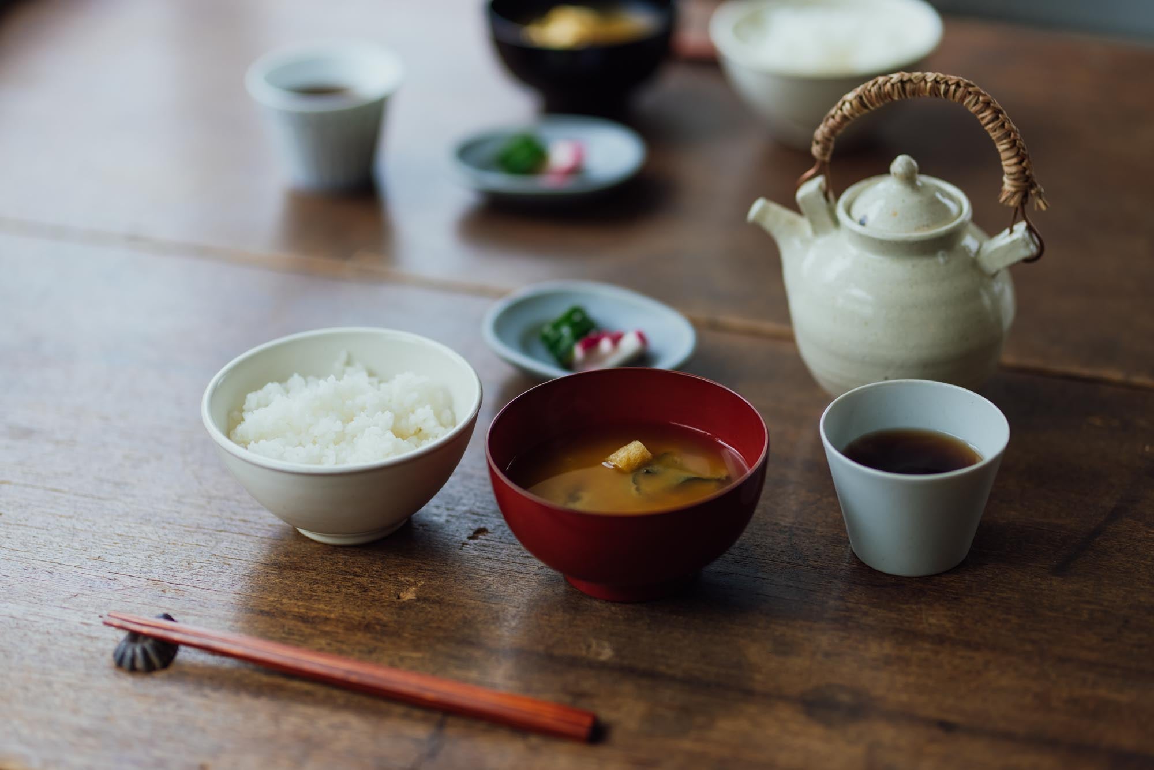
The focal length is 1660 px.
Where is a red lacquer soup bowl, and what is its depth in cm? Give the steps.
Position in the image: (628, 537)
Endpoints: (491, 479), (764, 481)
Size in the image = √((764 - 491)² + (481 - 479)²) = 273 px
Actual size ≈ 11.5 cm
Depth = focal length × actual size / size in the image = 1660 × 11.5 / 273 = 69.9 cm
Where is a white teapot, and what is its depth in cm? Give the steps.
Position in the image: (901, 255)
Endpoints: (866, 382), (947, 75)
Size in the image = √((947 - 866)² + (382 - 75)²) = 318 px
Actual size ≈ 15.1 cm
Depth = focal length × actual size / size in the image = 1660 × 15.1 / 318 = 78.8 cm
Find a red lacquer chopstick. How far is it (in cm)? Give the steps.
Position in the image: (374, 677)
Endpoints: (104, 619), (592, 729)
Size in the image = √((592 - 104)² + (729 - 619)²) = 500 px
Actual size ≈ 20.4 cm
Depth = focal length × actual size / size in the image = 1660 × 20.4 / 500 = 67.7 cm
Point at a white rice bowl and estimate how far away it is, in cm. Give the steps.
Position in the image: (341, 417)
Endpoints: (231, 423), (450, 410)
Size in the image = √((450 - 231)² + (423 - 410)²) = 219 px
Actual size ≈ 10.0 cm
Depth = focal length × actual size / size in the image = 1660 × 10.0 / 219 = 75.8 cm
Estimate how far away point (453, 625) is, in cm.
71.1
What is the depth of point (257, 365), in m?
0.786
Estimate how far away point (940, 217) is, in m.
0.781
